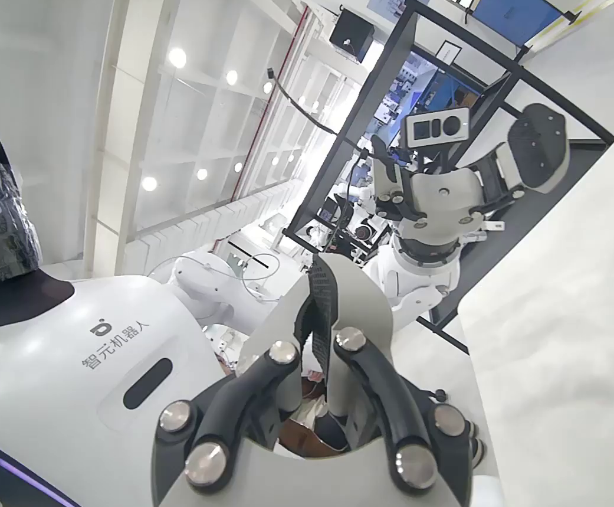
Question: Could you figure out which of the spot at 370,321 and the spot at 514,459 is farther away? Format: JSON
Answer: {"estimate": "spot at 514,459"}

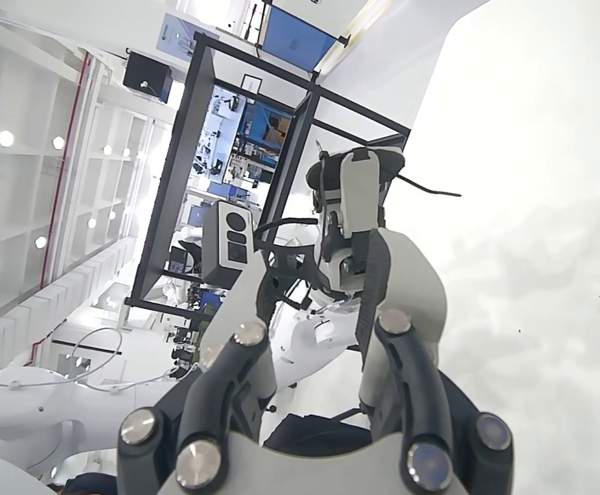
Question: Could you figure out which of the spot at 573,336 and the spot at 81,52 is farther away? Format: JSON
Answer: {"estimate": "spot at 81,52"}

